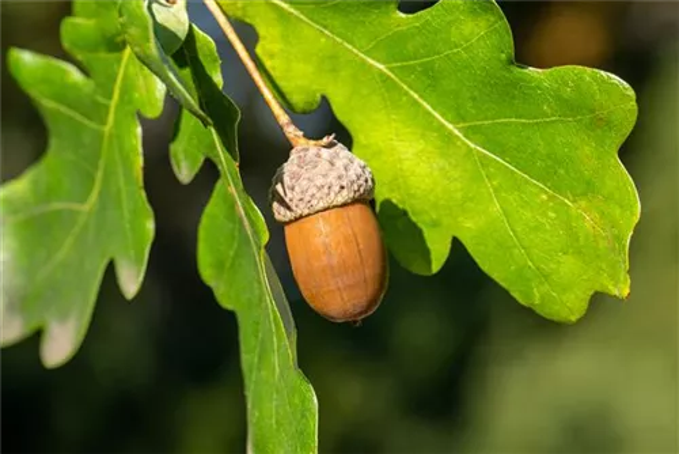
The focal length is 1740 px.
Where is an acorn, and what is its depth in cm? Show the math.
Location: (332, 230)
Endpoints: (310, 144), (353, 321)
Apparent size = √((353 - 310)² + (321 - 144)²) = 182 px
Physical size ≈ 2.9 cm
Depth = focal length · physical size / apparent size = 1740 · 2.9 / 182 = 27.7 cm
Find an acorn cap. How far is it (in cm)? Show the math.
Location: (319, 181)
Endpoints: (270, 196), (367, 167)
Apparent size = √((367 - 270)² + (196 - 167)²) = 101 px
Physical size ≈ 1.6 cm
Depth = focal length · physical size / apparent size = 1740 · 1.6 / 101 = 27.6 cm
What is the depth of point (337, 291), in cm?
27.3
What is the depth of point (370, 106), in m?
0.296
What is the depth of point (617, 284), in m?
0.278
